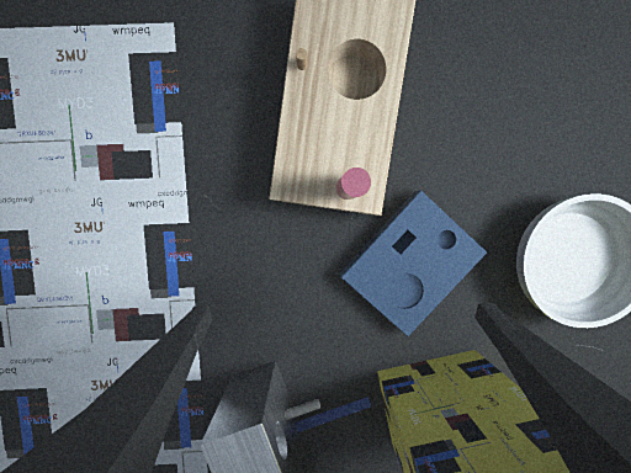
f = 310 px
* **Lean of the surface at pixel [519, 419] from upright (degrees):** 0
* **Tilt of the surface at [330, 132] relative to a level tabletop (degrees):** 0
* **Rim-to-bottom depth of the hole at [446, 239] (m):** 0.005
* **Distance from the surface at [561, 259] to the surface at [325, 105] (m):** 0.179
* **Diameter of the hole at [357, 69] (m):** 0.033
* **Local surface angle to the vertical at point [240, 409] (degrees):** 0
